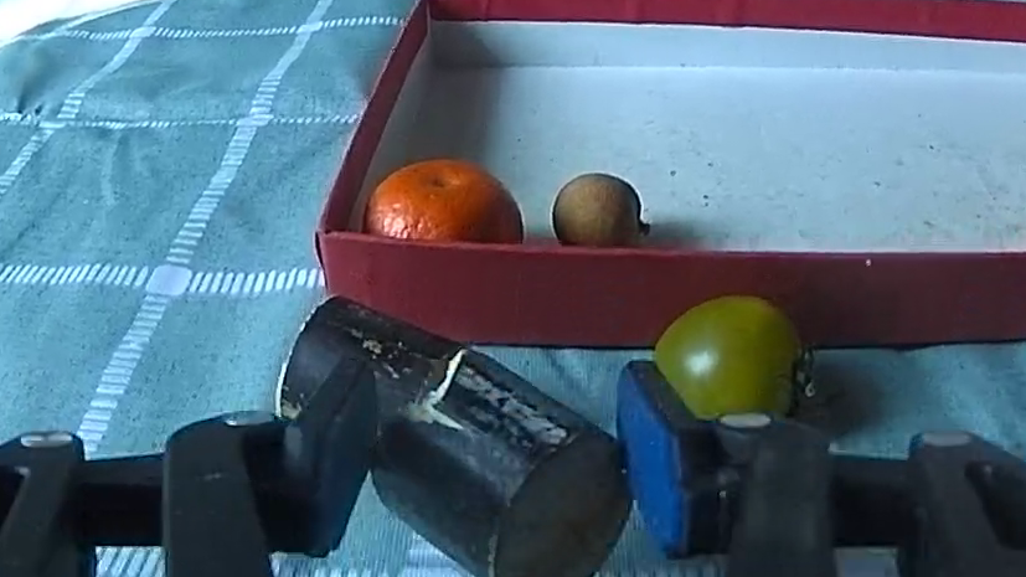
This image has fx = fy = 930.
With fake shallow focus locked on the nearest part of the scene, which of the green-yellow tomato near <732, 356> or the dark cylinder near <478, 474> would look crisper?
the dark cylinder
If the lens is focused on the green-yellow tomato near <732, 356>, should I tell the photographer to turn the focus nearer or farther to sharpen the dark cylinder near <478, 474>?
nearer
If the dark cylinder near <478, 474> should be pushed toward the green-yellow tomato near <732, 356>, do the fingers go on its left or right side in the camera image?
left
